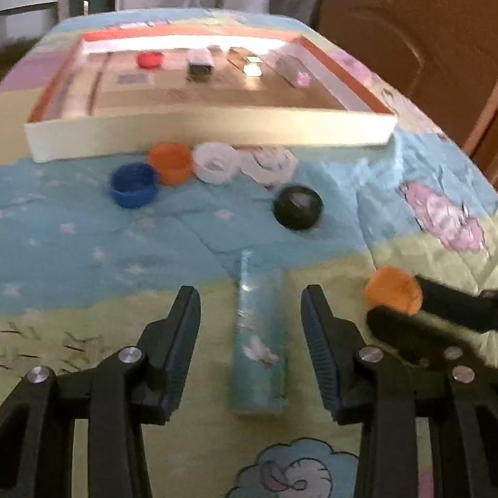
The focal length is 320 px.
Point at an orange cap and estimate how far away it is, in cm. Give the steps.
Pixel: (172, 160)
Edge pixels: (149, 164), (192, 164)
Apparent size = 192 - 149 = 43 px
Physical size: about 2.8 cm
Depth = focal length * physical size / apparent size = 320 * 2.8 / 43 = 20.8 cm
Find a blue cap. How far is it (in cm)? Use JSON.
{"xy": [134, 188], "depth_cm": 18.3}
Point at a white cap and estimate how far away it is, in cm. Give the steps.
Pixel: (214, 162)
Edge pixels: (193, 163), (239, 163)
Apparent size = 239 - 193 = 46 px
Physical size: about 3.0 cm
Depth = focal length * physical size / apparent size = 320 * 3.0 / 46 = 20.9 cm
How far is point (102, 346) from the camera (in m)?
0.120
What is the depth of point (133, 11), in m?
0.532
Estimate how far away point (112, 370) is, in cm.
6.8
